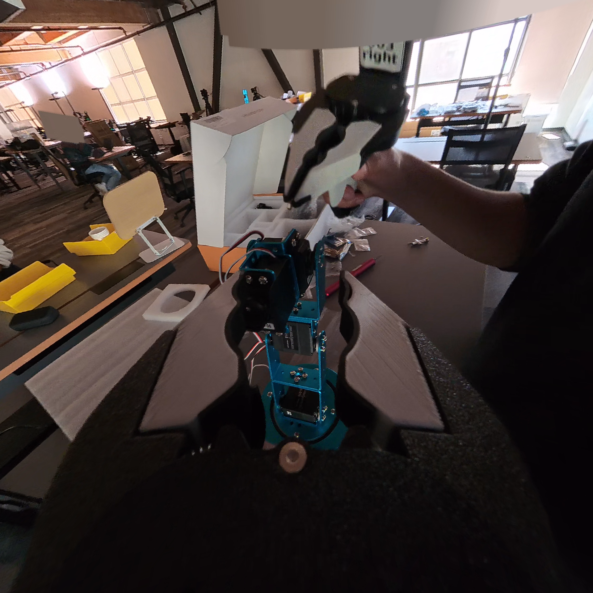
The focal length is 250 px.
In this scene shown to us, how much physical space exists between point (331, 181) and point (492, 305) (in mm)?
558

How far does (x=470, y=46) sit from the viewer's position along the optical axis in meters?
4.244

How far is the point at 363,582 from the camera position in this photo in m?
0.037

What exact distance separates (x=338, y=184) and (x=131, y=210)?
4.291 feet

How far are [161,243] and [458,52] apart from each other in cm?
610.6

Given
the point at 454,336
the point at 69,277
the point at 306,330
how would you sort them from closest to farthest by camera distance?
the point at 306,330 → the point at 454,336 → the point at 69,277

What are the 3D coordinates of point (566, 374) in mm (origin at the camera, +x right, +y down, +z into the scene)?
(213, 61, 197)

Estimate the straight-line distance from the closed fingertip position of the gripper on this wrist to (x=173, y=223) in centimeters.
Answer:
417.2

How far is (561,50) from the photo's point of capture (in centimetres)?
371.0

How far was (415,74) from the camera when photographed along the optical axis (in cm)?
475.5

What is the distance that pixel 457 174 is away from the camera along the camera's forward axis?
211.9 centimetres

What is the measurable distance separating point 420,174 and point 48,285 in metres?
1.622

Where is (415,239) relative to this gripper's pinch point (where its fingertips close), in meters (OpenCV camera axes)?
(0.322, -0.139, 0.521)

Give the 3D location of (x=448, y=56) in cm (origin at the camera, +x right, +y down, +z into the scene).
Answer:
(271.5, -428.7, 444.1)

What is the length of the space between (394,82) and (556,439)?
1.072 ft

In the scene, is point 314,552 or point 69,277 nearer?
point 314,552

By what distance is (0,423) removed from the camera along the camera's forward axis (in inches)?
17.39

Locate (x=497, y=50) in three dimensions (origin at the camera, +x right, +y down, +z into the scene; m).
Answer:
(3.336, -4.078, 4.124)

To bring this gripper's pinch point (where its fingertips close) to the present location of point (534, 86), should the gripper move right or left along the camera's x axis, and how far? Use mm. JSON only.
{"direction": "right", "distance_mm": 3877}

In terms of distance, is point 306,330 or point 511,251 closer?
point 306,330

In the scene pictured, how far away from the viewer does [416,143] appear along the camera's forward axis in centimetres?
245.3

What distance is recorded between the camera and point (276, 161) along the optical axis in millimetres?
768

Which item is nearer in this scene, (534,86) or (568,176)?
(568,176)

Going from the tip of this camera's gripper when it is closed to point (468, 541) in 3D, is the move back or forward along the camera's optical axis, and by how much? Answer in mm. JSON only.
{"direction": "back", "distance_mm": 112}

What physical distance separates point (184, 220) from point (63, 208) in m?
3.256

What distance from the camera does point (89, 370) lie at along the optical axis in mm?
495

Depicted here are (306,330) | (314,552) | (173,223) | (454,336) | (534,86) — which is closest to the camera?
(314,552)
